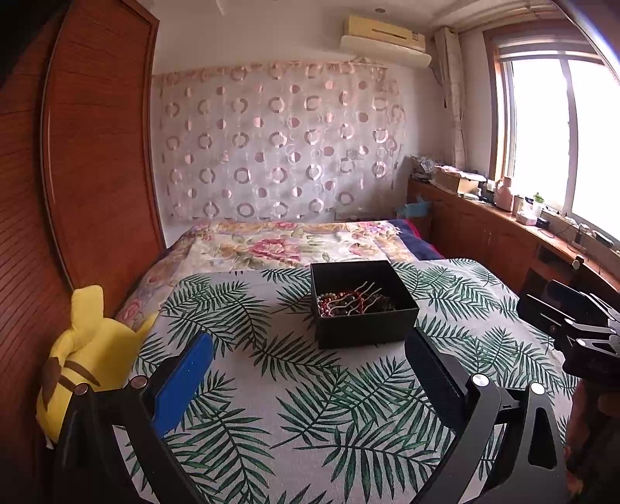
| the floral bedspread seen at <279, 244> behind the black box seen at <362, 328> (depth) | 999 millimeters |
| depth reading for the palm-leaf cloth seen at <295, 411> | 212 millimeters |
| the surface at <210, 199> or the jewelry seen at <351, 302> nearer camera | the jewelry seen at <351, 302> |
| distance between the circle-patterned curtain seen at <271, 144> and the jewelry seen at <351, 302> | 1919 millimeters |
| nearer to lens (the circle-patterned curtain seen at <271, 144> / the surface at <156, 201>) | the surface at <156, 201> |
